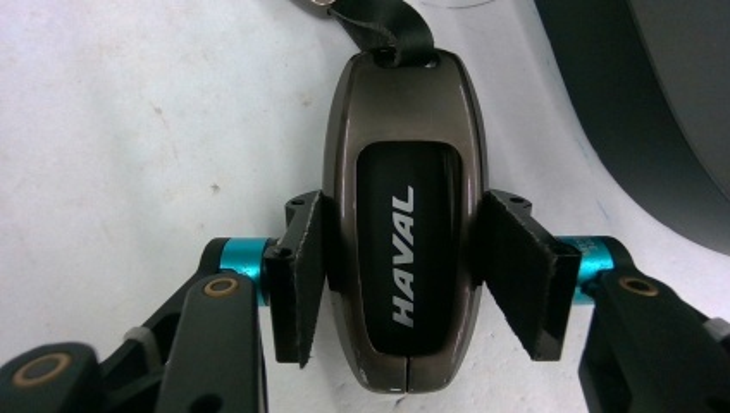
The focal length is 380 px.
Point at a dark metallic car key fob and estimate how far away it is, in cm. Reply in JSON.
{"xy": [403, 169], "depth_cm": 9.3}
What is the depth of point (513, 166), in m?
0.109
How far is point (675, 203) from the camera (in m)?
0.097
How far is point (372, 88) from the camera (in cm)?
9.1
